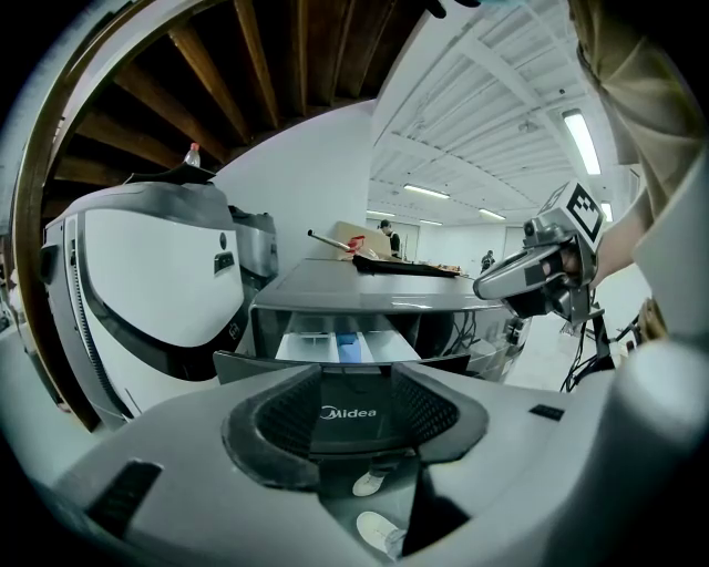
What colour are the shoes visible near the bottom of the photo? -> White or off-white
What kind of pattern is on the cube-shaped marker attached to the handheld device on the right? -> It has a black-and-white pattern of blocky squares.
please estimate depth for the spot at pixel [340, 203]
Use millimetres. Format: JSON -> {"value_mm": 1459}
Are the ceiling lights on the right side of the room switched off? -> No, they are lit.
